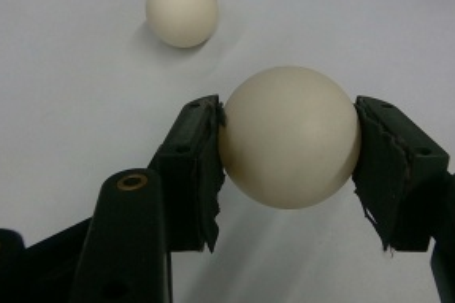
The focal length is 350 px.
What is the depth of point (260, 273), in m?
0.154
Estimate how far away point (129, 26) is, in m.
0.215
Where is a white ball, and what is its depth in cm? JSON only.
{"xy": [289, 140], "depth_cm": 7.4}
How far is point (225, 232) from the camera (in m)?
0.162
